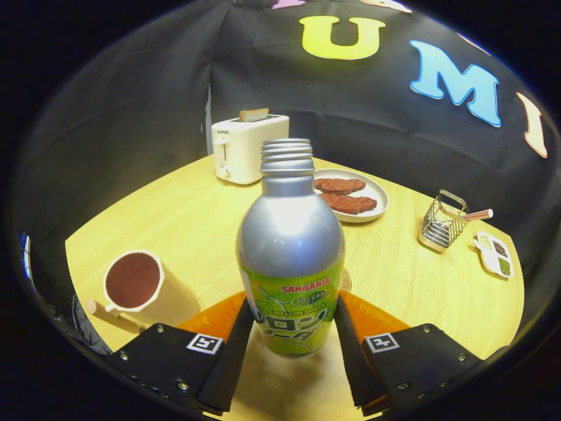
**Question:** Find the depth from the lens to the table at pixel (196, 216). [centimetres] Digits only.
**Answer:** 37.5

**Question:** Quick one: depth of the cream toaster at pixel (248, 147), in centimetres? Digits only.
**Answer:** 41.4

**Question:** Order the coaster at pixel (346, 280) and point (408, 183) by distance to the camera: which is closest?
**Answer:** coaster at pixel (346, 280)

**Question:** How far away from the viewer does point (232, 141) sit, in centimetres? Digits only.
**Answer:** 40.4

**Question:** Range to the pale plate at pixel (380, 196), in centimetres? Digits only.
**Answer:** 40.0

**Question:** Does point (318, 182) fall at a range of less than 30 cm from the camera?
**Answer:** No

